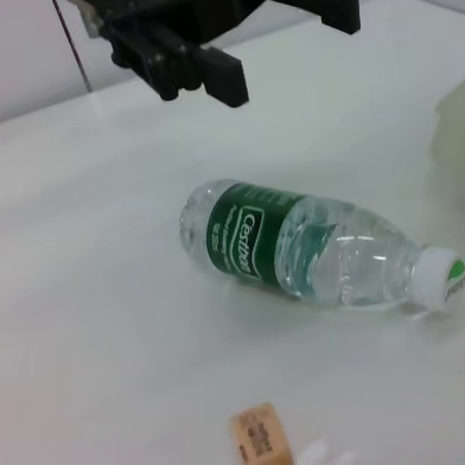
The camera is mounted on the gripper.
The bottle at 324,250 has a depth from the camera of 38.9 centimetres.
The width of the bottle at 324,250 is 5.9 centimetres.
